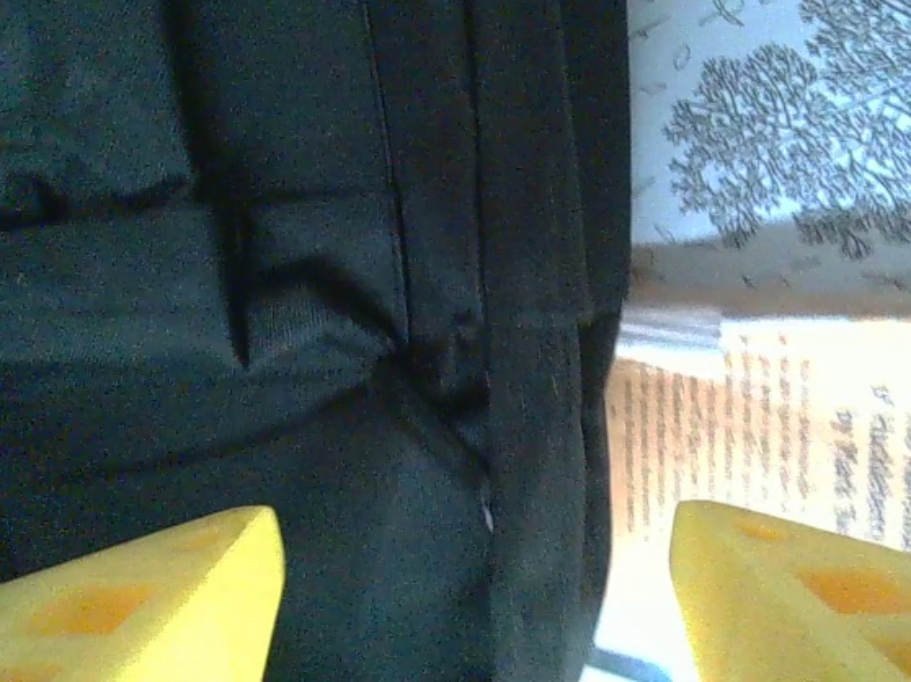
**Question:** In the wrist camera image, does the gripper need to move up or down to point straight at the bag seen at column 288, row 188?
**Answer:** up

**Question:** What left-right shift would put the TCP in line with the bag? I need it in cm. Roughly is fine. Number only. Positive means left.
**Answer:** 5

**Question:** how far forward along the approach axis is the bag relative to the finger tips
I need it in cm. Roughly is fine. Number only.
**Answer:** 9

